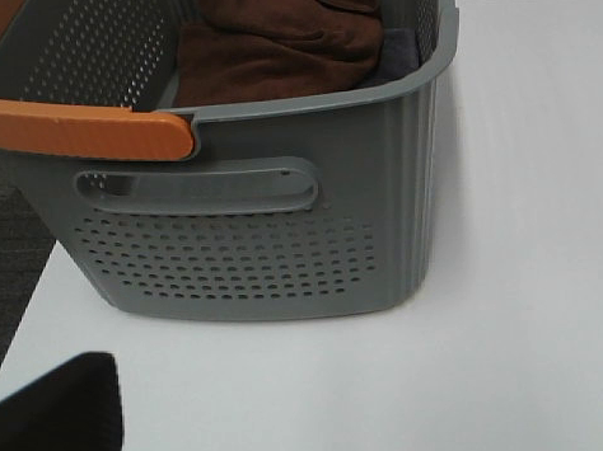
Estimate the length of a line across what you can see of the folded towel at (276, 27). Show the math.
Physical span: about 17.2 cm
Opposite edges: (179, 36), (380, 19)
Span in pixels = sqrt((380 - 179)^2 + (36 - 19)^2) = 202 px
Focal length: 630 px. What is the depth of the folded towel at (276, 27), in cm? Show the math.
Depth = focal length * physical span / span in pixels = 630 * 17.2 / 202 = 53.6 cm
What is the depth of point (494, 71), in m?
0.540
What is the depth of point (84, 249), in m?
0.343
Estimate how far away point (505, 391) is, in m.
0.357
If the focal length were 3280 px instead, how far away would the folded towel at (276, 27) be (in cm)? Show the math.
Depth = focal length * physical span / span in pixels = 3280 * 17.2 / 202 = 279.3 cm
